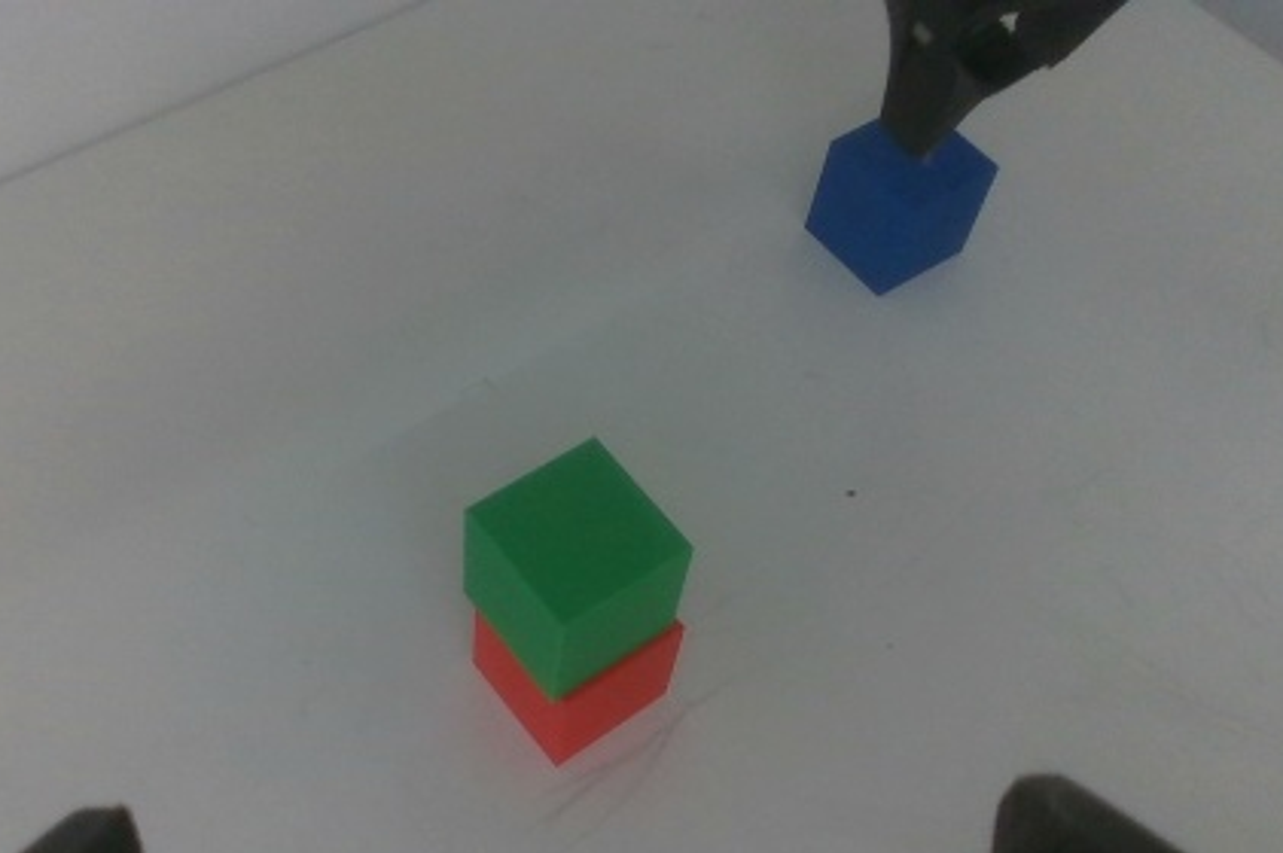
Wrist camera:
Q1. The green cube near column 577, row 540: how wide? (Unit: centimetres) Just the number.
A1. 6.5

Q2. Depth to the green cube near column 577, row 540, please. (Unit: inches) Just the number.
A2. 16.1

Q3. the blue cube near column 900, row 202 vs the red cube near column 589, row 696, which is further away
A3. blue cube

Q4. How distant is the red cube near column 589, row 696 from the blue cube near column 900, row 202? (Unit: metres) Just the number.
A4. 0.274

